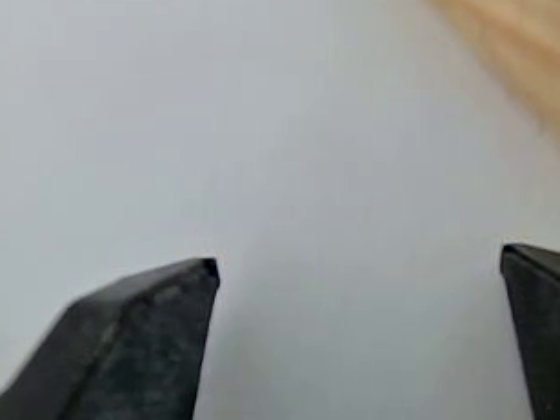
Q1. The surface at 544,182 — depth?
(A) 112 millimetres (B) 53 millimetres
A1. A

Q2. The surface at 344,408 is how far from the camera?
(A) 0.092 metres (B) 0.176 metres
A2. A

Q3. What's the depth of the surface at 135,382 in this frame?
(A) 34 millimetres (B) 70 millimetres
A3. B

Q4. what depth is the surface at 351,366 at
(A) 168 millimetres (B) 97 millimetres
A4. B

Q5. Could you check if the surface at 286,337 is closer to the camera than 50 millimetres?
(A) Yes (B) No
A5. B

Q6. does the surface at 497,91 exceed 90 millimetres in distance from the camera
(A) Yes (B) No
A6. A

